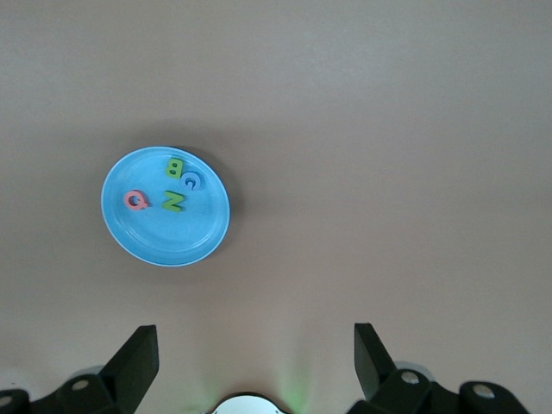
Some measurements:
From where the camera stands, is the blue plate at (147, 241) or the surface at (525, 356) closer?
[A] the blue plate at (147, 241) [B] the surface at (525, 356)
[A] the blue plate at (147, 241)

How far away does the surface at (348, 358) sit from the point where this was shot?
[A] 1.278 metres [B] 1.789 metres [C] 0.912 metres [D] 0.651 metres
[D] 0.651 metres

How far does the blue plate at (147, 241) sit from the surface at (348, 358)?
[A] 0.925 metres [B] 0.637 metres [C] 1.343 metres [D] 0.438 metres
[D] 0.438 metres

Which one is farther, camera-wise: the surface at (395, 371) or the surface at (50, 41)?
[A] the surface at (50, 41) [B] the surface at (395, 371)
[A] the surface at (50, 41)

